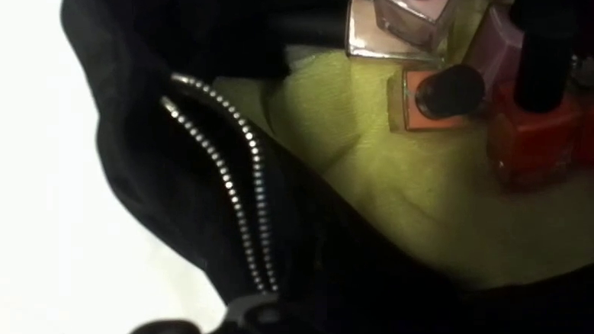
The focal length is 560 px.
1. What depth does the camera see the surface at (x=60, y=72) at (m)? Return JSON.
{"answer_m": 0.34}
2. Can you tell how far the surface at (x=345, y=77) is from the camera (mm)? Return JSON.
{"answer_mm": 252}
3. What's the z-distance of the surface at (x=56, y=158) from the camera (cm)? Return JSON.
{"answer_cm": 37}
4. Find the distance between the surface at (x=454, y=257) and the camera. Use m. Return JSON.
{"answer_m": 0.24}
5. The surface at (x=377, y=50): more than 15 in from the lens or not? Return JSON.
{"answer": false}
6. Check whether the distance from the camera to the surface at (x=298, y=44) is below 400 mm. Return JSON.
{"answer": true}
